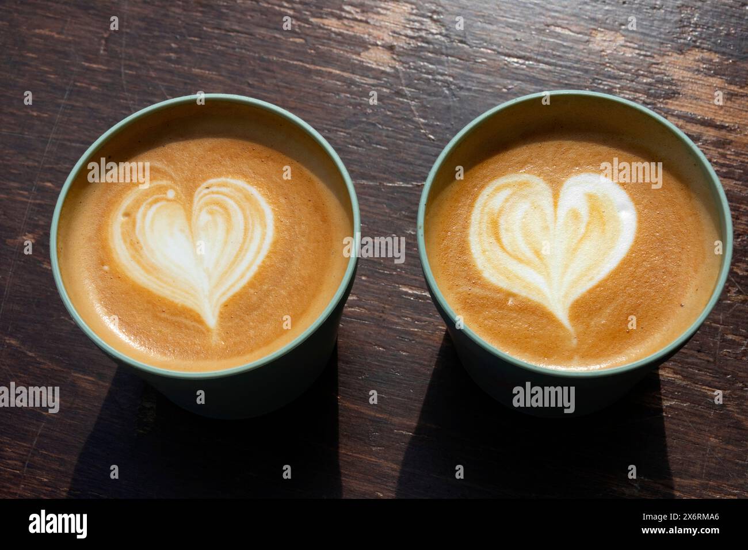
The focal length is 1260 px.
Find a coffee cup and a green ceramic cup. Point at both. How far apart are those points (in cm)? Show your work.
Coffee cup: pixel (209, 284), depth ≈ 36.9 cm
Green ceramic cup: pixel (267, 370), depth ≈ 35.2 cm
Offset in the image plane ≈ 3.0 cm
Depth offset = 36.9 - 35.2 = 1.7 cm
Distance = sqrt(offset in the image plane^2 + depth offset^2) = sqrt(3.0^2 + 1.7^2) = 3.4 cm
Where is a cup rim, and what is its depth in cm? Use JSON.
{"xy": [606, 370], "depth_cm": 33.9}
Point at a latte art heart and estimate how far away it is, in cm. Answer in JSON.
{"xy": [551, 236], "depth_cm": 37.2}
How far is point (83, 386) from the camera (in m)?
0.396
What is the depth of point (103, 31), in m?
0.437
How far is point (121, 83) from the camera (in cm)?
42.9
